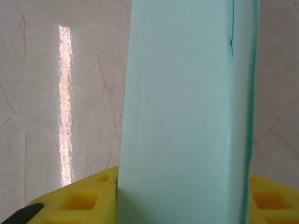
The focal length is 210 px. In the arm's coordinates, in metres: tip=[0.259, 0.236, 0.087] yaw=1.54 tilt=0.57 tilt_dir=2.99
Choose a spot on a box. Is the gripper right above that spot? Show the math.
Box: pixel (185, 105)
Where the gripper would land: (174, 180)
Error right in the image ≈ 0.002 m
Error up in the image ≈ 0.031 m
Image right, in the arm's axes = (cos(yaw), sin(yaw)) = (cos(1.54), sin(1.54)) = (0.031, 1.000)
Image up, in the arm's axes = (-sin(yaw), cos(yaw)) = (-1.000, 0.031)
Move = error right · image right + error up · image up = 0.002 · (0.031, 1.000) + 0.031 · (-1.000, 0.031) = (-0.031, 0.003) m
Target = tip + move = (0.259, 0.236) + (-0.031, 0.003) = (0.228, 0.239) m
Distance to move = √((-0.031)² + 0.003²) = 0.031 m
Lined up (within 0.02 m)? 0.031 ≥ 0.02, so no
